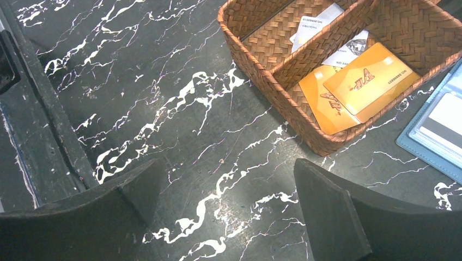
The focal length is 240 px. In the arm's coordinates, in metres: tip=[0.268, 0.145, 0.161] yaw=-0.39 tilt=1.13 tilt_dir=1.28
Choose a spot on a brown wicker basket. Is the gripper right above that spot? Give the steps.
Brown wicker basket: pixel (409, 24)
Spot straight below the gripper: (253, 177)
Gap right in the picture ≈ 0.172 m
Gap up in the picture ≈ 0.146 m
Picture right, in the arm's axes = (cos(yaw), sin(yaw)) = (cos(-0.39), sin(-0.39)) = (0.925, -0.380)
Picture up, in the arm's axes = (-sin(yaw), cos(yaw)) = (0.380, 0.925)
Move = gap right × picture right + gap up × picture up = 0.172 × (0.925, -0.380) + 0.146 × (0.380, 0.925) = (0.215, 0.070) m
Target = tip + move = (0.268, 0.145) + (0.215, 0.070) = (0.483, 0.215) m
Length of the move = √(0.215² + 0.070²) = 0.226 m
Lined up (within 0.02 m)? 0.226 ≥ 0.02, so no
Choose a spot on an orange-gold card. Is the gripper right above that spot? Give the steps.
Orange-gold card: pixel (335, 119)
Spot straight below the gripper: (253, 177)
Gap right in the picture ≈ 0.101 m
Gap up in the picture ≈ 0.063 m
Picture right, in the arm's axes = (cos(yaw), sin(yaw)) = (cos(-0.39), sin(-0.39)) = (0.925, -0.380)
Picture up, in the arm's axes = (-sin(yaw), cos(yaw)) = (0.380, 0.925)
Move = gap right × picture right + gap up × picture up = 0.101 × (0.925, -0.380) + 0.063 × (0.380, 0.925) = (0.117, 0.020) m
Target = tip + move = (0.268, 0.145) + (0.117, 0.020) = (0.385, 0.165) m
Length of the move = √(0.117² + 0.020²) = 0.119 m
Lined up (within 0.02 m)? 0.119 ≥ 0.02, so no
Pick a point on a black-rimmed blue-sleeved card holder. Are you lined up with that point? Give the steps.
Black-rimmed blue-sleeved card holder: pixel (430, 137)
Spot straight below the gripper: (253, 177)
Gap right in the picture ≈ 0.192 m
Gap up in the picture ≈ 0.037 m
Picture right, in the arm's axes = (cos(yaw), sin(yaw)) = (cos(-0.39), sin(-0.39)) = (0.925, -0.380)
Picture up, in the arm's axes = (-sin(yaw), cos(yaw)) = (0.380, 0.925)
Move = gap right × picture right + gap up × picture up = 0.192 × (0.925, -0.380) + 0.037 × (0.380, 0.925) = (0.192, -0.039) m
Target = tip + move = (0.268, 0.145) + (0.192, -0.039) = (0.460, 0.106) m
Length of the move = √(0.192² + (-0.039)²) = 0.196 m
Lined up (within 0.02 m)? 0.196 ≥ 0.02, so no
